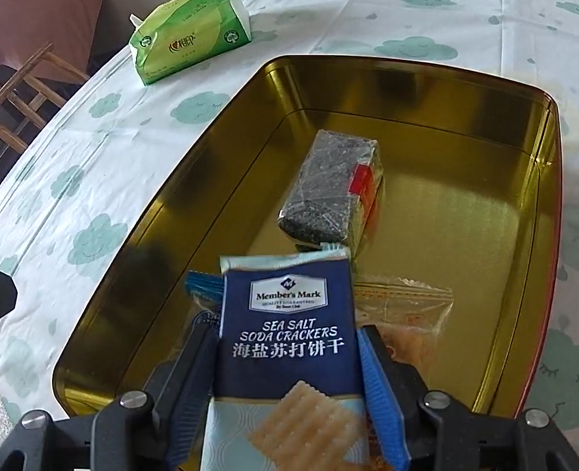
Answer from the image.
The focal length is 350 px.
Operator: Quick check: how far is the surface at (413, 26) from the surface at (357, 220)?
Robot: They're about 9.4 inches apart.
Operator: Tell me how far into the scene the surface at (413, 26) sits, measured from the camera.
Robot: It's 10.9 inches away.
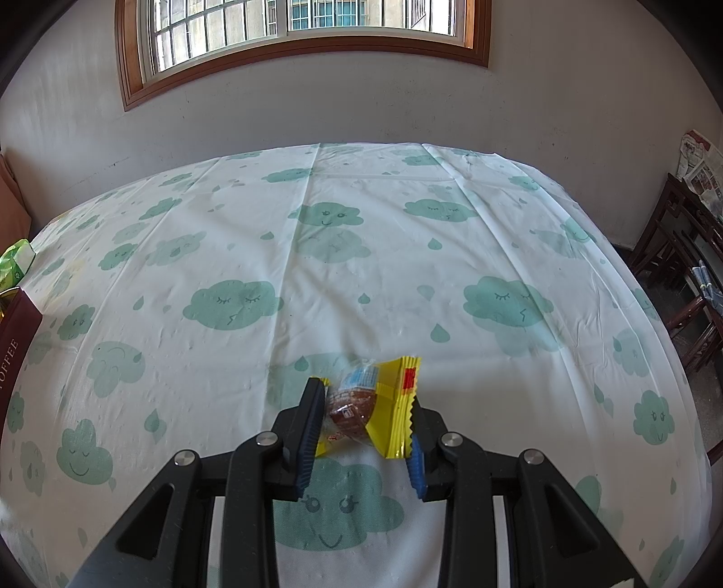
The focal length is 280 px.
Operator: Quick check: how far is the surface at (486, 352) from the surface at (230, 186)?
Robot: They're about 13.0 inches apart.
Operator: Tell me how far into the scene the surface at (127, 260) sits, measured from the camera.
Robot: It's 8.2 inches away.
